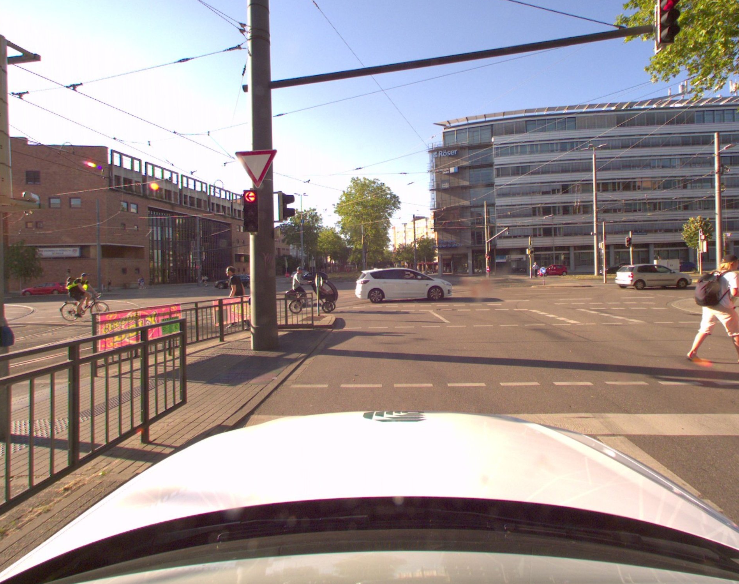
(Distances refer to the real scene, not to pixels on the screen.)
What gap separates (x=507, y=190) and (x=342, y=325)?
54.7 metres

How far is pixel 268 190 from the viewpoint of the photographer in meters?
7.62

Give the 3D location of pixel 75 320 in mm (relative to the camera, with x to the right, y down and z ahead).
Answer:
(-11357, 1053, 15414)

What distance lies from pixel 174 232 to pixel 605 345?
70.7 metres

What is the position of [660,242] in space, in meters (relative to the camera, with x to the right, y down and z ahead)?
(45.06, -7.52, 55.75)

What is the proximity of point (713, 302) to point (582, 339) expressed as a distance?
2.47 meters

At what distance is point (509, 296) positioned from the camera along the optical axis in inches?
738

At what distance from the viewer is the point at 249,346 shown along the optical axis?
26.6 ft

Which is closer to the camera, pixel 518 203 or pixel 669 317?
pixel 669 317

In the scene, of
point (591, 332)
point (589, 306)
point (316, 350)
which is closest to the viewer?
point (316, 350)

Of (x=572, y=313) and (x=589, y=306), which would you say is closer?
(x=572, y=313)

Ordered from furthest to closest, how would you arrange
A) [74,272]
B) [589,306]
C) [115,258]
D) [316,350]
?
[115,258]
[74,272]
[589,306]
[316,350]

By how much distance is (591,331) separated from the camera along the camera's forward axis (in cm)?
868

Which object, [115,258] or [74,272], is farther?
[115,258]

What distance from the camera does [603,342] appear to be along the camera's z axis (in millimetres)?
7487

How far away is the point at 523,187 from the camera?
57170 mm

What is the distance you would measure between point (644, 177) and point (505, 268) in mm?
24679

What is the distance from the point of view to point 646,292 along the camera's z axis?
1914cm

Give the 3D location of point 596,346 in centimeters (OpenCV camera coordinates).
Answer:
(439, 103, 713)

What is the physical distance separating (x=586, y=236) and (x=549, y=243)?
5535 millimetres

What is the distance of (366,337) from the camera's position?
869cm

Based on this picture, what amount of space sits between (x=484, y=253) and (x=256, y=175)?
62.8 metres

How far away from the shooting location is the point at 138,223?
60.6 metres
